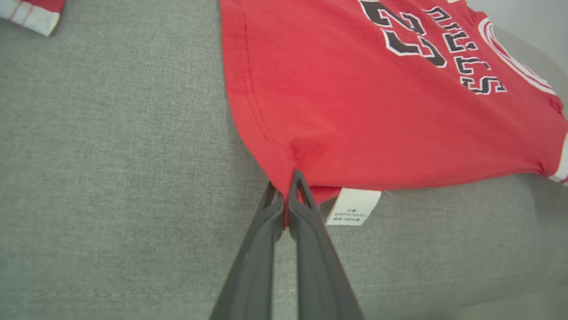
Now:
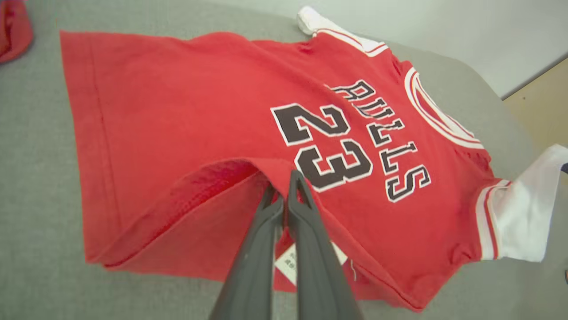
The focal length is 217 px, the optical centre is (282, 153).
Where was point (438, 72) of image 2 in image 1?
[504, 37]
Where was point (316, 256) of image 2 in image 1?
on the gripper
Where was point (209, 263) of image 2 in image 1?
[295, 80]
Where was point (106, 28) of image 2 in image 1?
out of view
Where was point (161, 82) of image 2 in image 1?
out of view
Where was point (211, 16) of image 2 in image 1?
out of view
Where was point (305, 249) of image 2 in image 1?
on the gripper
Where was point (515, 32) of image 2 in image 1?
out of view
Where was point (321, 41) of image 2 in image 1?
out of view
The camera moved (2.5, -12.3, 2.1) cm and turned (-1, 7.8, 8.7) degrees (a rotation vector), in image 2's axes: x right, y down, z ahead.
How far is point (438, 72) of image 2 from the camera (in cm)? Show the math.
Same point in image 1: (504, 37)
Lens distortion: too large to triangulate
Depth by eye: about 39.2 cm
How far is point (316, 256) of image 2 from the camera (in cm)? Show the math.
Same point in image 1: it moves with the camera, so can't triangulate
Depth by eye: about 6.1 cm
